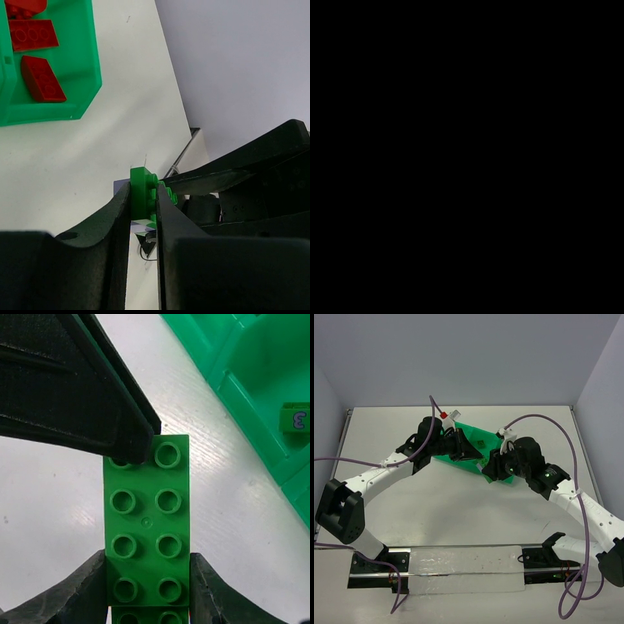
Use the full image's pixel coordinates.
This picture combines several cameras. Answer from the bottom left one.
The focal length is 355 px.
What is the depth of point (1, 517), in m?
0.423
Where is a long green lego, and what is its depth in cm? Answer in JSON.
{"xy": [146, 505], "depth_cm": 12.3}
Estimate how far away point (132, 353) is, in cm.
38.9
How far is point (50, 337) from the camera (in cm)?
9.8
